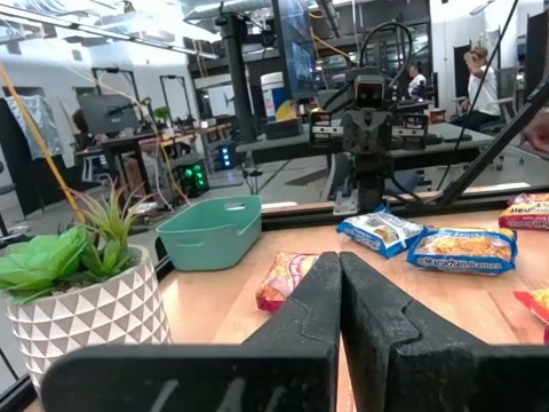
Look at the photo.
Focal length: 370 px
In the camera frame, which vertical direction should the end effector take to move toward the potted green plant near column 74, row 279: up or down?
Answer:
down
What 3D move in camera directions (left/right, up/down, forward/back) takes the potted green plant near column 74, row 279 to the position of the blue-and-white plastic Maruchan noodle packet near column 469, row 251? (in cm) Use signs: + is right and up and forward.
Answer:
[41.8, 0.9, 15.0]
